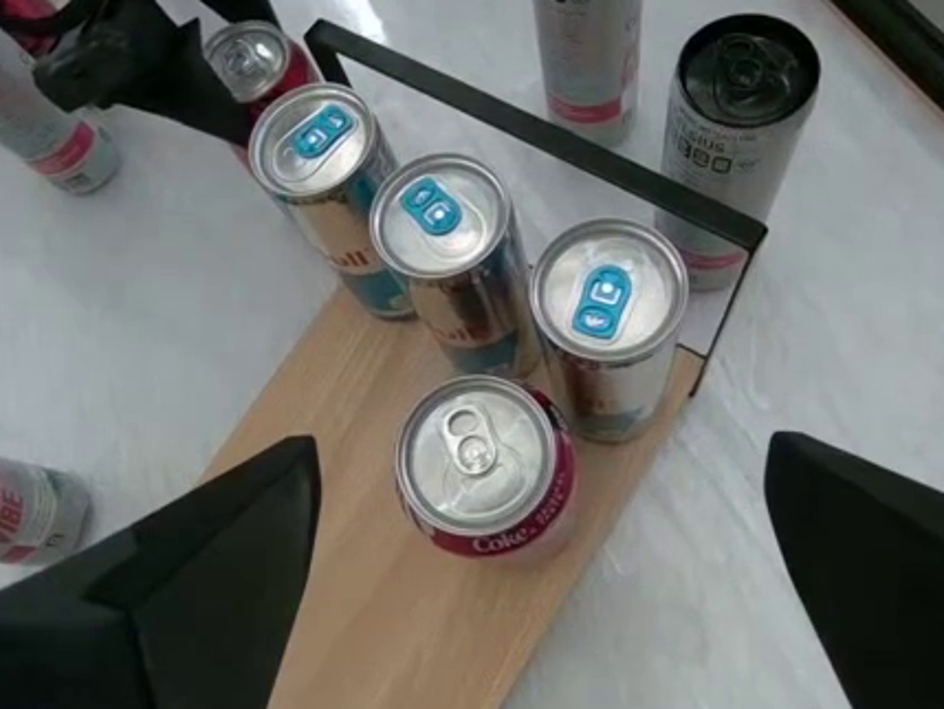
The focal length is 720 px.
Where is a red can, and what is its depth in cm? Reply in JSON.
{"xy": [260, 62], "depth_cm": 34.9}
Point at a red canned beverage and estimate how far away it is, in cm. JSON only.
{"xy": [485, 459], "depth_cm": 23.8}
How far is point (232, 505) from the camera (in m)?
0.08
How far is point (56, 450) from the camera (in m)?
0.46
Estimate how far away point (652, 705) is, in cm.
35.2
